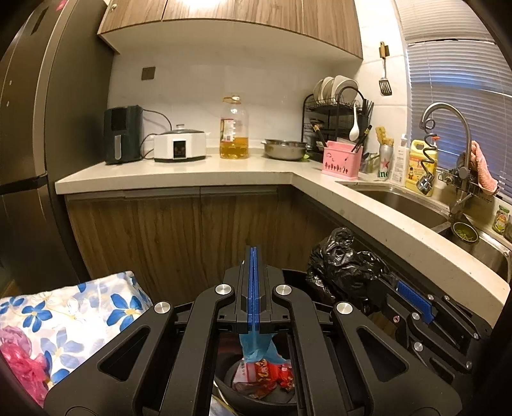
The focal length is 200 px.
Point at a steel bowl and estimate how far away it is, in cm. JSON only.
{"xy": [285, 149], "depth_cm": 102.2}
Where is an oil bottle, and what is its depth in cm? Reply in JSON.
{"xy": [234, 128], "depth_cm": 92.8}
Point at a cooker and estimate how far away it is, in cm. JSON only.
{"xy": [179, 144], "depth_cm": 79.5}
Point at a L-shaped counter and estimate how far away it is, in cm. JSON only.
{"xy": [192, 173], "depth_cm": 62.4}
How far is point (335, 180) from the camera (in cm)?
63.4
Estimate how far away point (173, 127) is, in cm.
102.8
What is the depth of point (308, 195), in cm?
64.5
